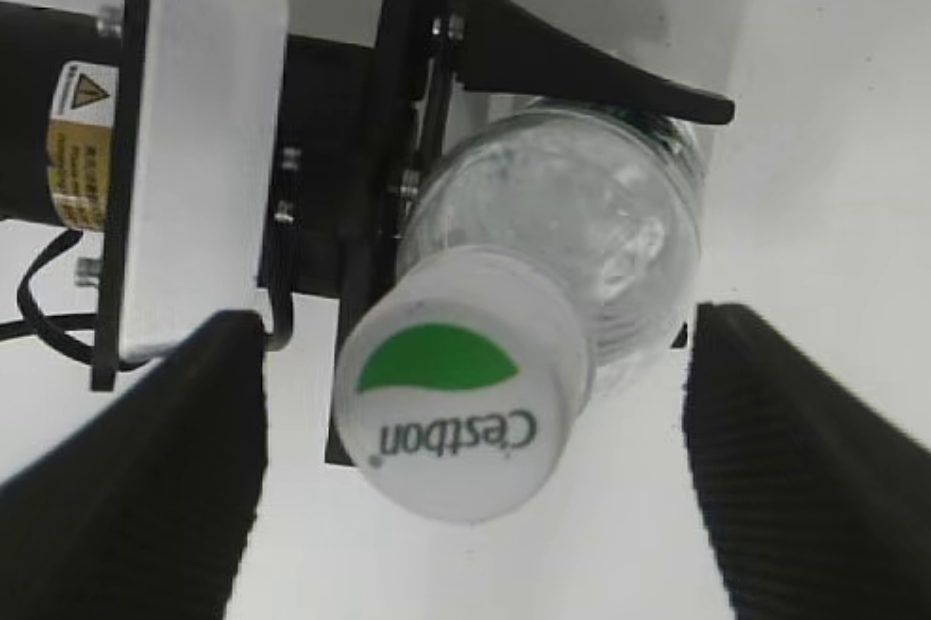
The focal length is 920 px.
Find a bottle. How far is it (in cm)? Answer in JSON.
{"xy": [552, 244], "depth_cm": 16.0}
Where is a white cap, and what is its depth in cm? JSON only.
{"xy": [465, 375], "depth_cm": 10.8}
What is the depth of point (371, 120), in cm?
20.2
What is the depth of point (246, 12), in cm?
14.3
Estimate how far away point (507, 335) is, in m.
0.106
